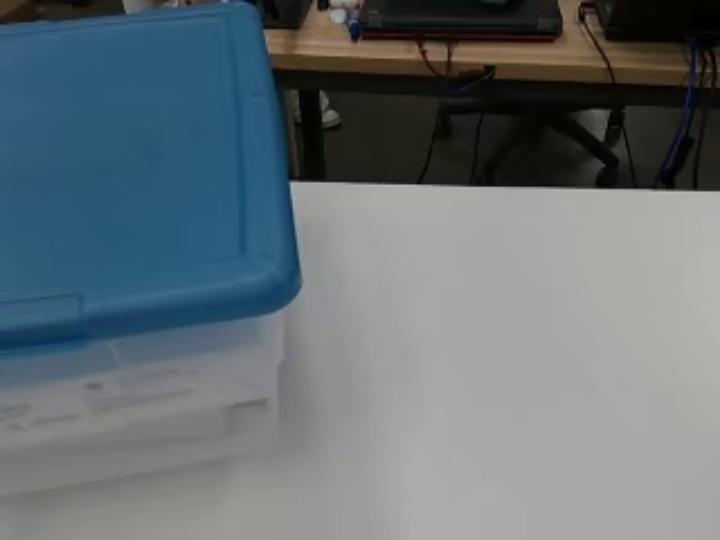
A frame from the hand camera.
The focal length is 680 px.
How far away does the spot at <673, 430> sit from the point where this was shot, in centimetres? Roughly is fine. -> 53
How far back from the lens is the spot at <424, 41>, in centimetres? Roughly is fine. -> 121
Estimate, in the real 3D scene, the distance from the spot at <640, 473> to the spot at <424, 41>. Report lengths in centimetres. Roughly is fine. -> 91
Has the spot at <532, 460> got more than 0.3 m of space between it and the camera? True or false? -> true
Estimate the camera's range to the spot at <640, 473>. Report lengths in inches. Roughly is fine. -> 20
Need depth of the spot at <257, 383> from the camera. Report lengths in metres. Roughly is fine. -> 0.45
